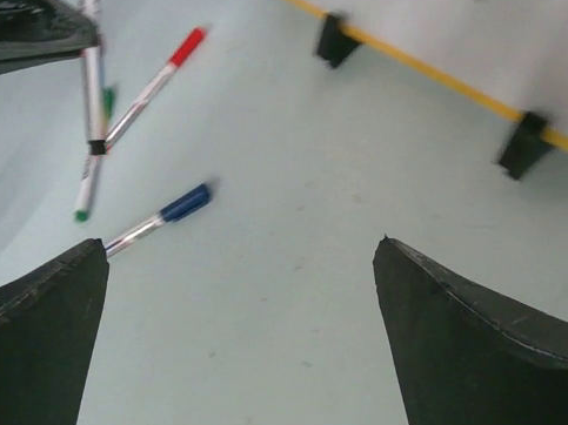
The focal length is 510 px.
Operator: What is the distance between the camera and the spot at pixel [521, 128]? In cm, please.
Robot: Roughly 25.7 centimetres.
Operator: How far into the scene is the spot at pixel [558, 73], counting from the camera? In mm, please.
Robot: Roughly 244 millimetres from the viewpoint.
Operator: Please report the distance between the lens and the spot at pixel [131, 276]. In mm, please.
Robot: Maybe 370 millimetres.
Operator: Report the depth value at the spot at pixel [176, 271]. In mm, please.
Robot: The depth is 354 millimetres.
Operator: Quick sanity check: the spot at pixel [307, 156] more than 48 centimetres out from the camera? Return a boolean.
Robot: false
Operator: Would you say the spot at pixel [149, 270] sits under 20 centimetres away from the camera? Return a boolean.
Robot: false
